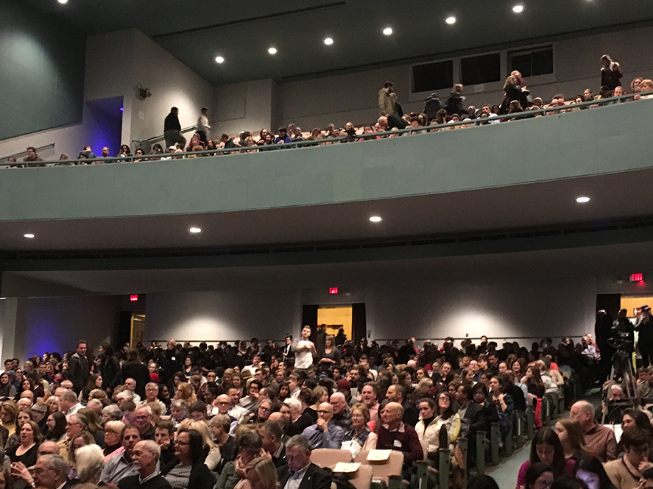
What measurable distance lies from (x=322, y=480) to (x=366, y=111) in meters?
16.5

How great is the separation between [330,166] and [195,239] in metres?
4.20

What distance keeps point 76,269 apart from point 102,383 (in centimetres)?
442

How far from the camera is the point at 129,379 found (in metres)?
10.2

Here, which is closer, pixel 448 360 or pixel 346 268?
pixel 448 360

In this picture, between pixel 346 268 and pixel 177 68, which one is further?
pixel 177 68

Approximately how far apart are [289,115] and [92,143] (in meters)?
5.65

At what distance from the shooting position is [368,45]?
19.2 m

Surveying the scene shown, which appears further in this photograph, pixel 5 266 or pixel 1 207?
pixel 5 266

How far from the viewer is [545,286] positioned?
1719cm

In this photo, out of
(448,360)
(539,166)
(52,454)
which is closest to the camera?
(52,454)

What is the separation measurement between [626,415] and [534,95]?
14538mm

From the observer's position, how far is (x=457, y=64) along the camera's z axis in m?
19.5

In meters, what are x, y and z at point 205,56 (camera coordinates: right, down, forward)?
(-3.19, -4.92, 19.88)

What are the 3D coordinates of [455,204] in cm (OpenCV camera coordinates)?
(201, -63, 1203)

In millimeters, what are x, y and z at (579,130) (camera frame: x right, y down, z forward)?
(3404, -1536, 10447)

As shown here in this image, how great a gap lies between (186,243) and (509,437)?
875 centimetres

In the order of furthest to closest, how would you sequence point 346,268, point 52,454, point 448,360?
1. point 346,268
2. point 448,360
3. point 52,454

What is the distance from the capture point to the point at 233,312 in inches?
769

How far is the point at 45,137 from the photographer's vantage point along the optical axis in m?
17.1

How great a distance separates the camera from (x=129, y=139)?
17.7 meters

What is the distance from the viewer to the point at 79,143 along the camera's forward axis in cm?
1813

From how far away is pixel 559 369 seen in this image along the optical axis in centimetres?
1222
